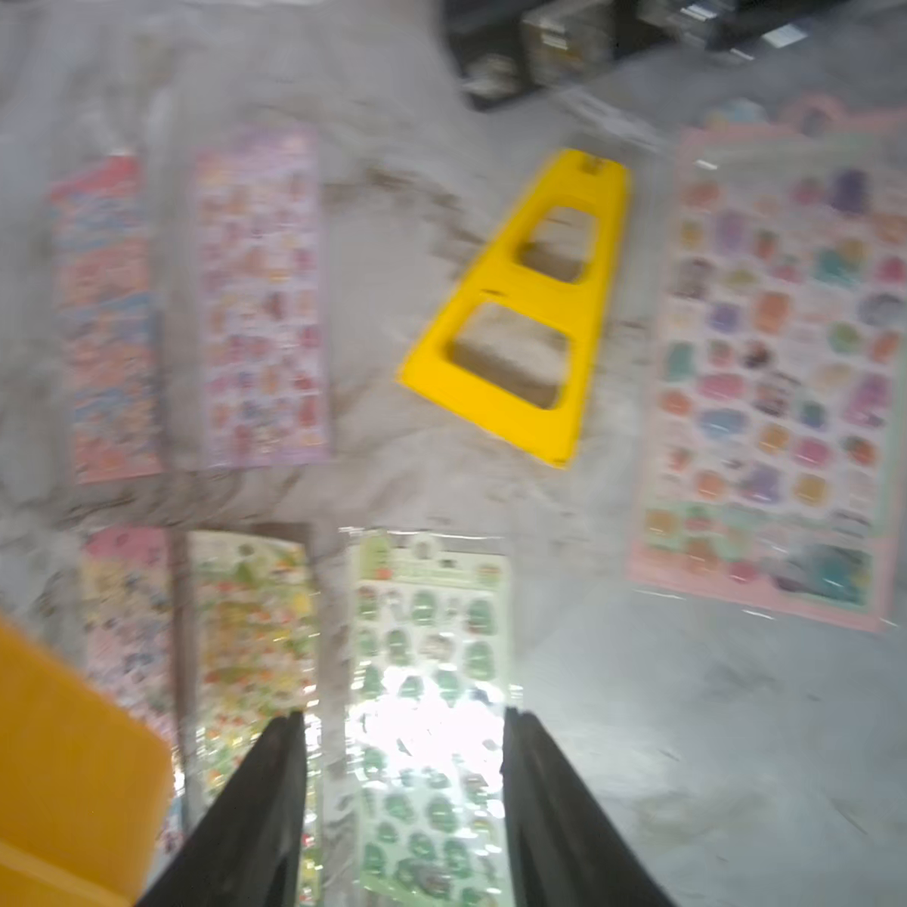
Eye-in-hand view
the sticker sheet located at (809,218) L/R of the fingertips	Right
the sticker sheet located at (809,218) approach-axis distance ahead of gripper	164mm
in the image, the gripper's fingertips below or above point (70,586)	Below
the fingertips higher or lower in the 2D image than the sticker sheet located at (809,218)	Lower
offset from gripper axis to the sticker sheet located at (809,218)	Right 164mm, up 75mm
